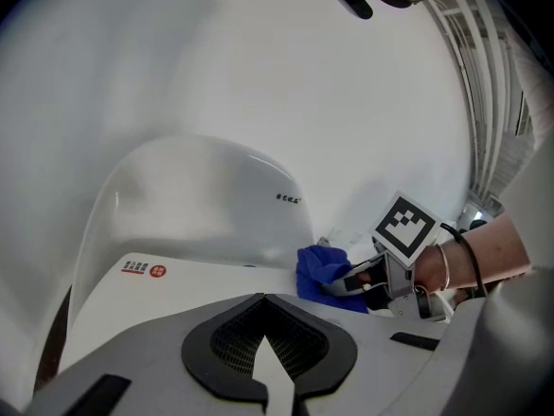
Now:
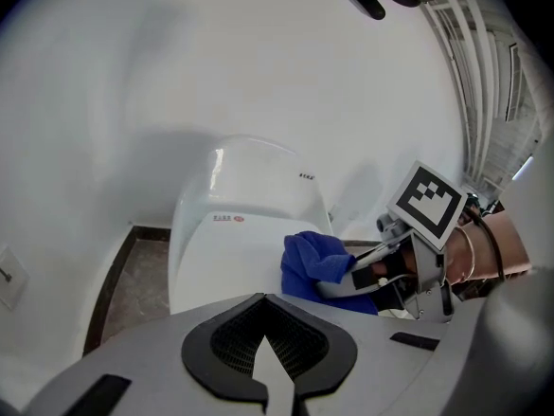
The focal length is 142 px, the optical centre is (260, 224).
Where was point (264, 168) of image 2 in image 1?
[216, 185]
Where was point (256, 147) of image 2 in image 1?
[202, 153]
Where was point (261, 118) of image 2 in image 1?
[243, 120]
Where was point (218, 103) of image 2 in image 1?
[189, 102]
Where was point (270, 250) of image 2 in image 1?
hidden
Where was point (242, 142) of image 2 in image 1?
[180, 147]
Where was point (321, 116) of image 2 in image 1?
[320, 119]
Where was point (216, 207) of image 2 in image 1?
[141, 244]
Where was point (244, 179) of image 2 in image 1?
[184, 203]
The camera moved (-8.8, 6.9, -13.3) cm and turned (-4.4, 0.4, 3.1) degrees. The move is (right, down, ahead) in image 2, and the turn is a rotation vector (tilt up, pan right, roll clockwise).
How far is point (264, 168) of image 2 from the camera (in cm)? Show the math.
In image 1: (216, 185)
Lens distortion: small
Without the rotation = (216, 185) rotated by (4.4, -0.4, -3.1) degrees = (211, 175)
Shift in x = 211 - 264 = -53 px
Pixels from centre = 211 - 260 = -49 px
Depth = (focal length · move right - pixels from centre · move ahead) / shift = (142 · (-8.8) - (-49) · (-13.3)) / (-53) = (-1249.6 - 651.7) / (-53) = -1901.3 / (-53) = 35.9 cm
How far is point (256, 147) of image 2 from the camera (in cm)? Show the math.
In image 1: (202, 153)
Lens distortion: too large to triangulate
Depth ≈ 32.6 cm
